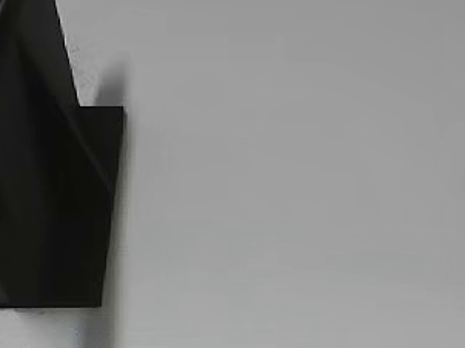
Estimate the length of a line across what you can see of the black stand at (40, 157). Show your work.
Real span ≈ 18.6 cm
Endpoints: (25, 306), (56, 14)
Apparent span = sqrt((56 - 25)^2 + (306 - 14)^2) = 294 px
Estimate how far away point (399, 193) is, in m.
0.488
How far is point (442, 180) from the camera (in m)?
0.494
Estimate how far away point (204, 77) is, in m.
0.550
